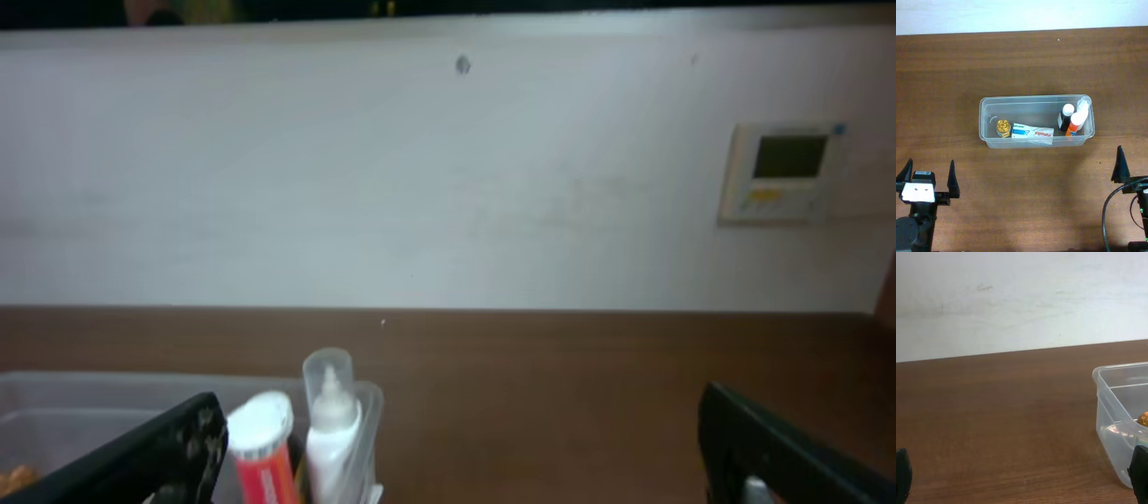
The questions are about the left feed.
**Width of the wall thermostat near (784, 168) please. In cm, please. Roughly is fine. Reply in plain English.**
13 cm wide.

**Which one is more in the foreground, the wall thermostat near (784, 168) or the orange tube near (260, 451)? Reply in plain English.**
I'd say the orange tube.

